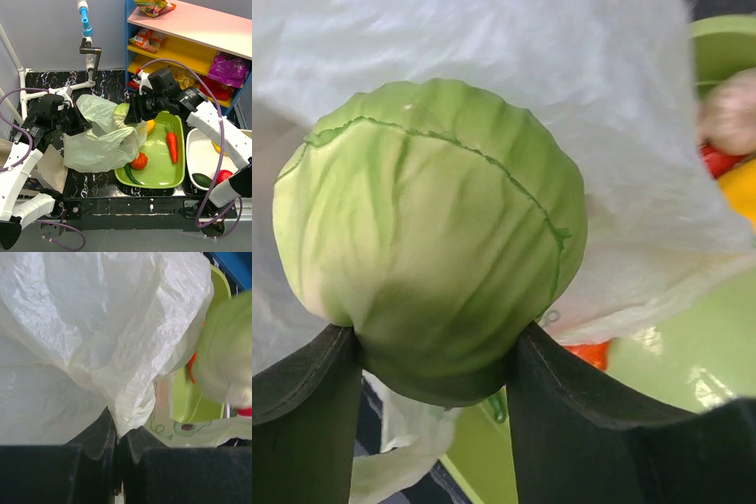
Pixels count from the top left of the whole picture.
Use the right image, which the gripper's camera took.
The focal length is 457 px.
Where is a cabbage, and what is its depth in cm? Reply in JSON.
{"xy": [431, 231], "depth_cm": 10.1}
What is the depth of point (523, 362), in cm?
10.7
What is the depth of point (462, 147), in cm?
10.1
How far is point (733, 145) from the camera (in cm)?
26.9
